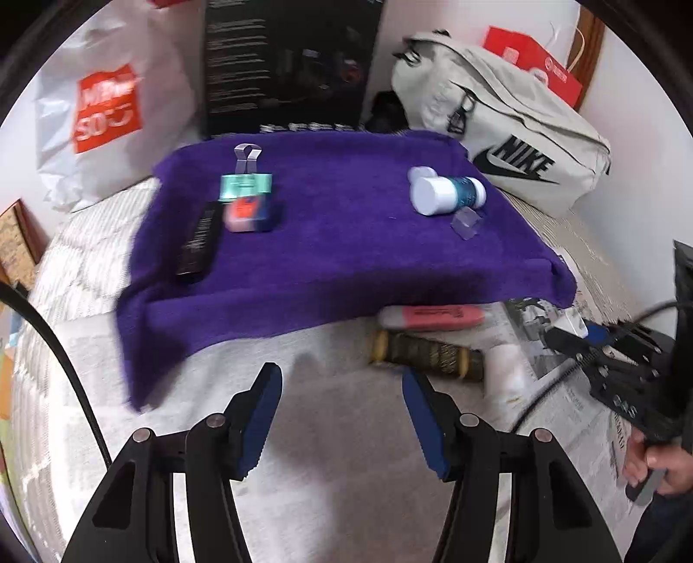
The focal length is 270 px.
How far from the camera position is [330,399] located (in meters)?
0.14

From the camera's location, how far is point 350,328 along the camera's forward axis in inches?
6.47

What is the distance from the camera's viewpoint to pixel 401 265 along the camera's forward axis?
194 millimetres

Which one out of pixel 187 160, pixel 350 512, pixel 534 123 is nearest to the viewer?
pixel 350 512

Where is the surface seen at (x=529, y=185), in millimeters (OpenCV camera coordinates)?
(268, -165, 284)

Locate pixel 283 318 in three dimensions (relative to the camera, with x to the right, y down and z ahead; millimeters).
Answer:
(-32, 10, 142)

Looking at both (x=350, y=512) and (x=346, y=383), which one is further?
(x=346, y=383)

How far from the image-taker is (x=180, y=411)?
0.12 meters

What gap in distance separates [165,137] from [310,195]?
195 mm

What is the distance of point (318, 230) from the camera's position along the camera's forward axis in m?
0.20

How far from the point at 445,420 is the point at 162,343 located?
0.458 feet

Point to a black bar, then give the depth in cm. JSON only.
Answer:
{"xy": [198, 238], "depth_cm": 16.9}

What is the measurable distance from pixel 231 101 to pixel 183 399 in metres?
0.32

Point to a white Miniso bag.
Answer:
[108,108]

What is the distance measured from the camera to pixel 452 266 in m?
0.15

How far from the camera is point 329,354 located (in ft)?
0.50

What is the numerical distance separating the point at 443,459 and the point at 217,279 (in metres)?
0.17

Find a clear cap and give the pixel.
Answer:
[466,223]

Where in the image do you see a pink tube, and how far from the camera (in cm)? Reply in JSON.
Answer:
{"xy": [431, 316], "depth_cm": 16.3}

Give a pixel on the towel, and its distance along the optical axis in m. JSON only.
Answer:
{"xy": [347, 243], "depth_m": 0.198}

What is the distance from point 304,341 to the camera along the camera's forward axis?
15.6 centimetres

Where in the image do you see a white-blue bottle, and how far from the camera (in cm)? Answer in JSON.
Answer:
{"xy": [446, 195], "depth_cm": 21.2}

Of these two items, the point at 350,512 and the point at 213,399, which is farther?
the point at 213,399
